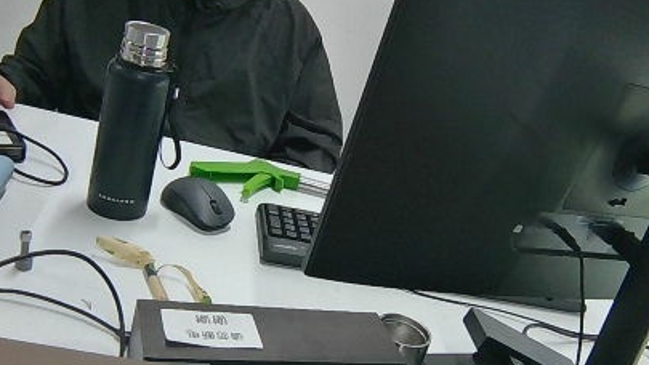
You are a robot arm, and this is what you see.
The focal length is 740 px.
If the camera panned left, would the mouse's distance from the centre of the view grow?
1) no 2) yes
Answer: 1
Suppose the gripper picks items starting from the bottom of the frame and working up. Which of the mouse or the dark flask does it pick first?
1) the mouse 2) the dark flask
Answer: 1
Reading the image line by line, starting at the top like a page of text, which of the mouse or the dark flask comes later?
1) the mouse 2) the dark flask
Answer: 1
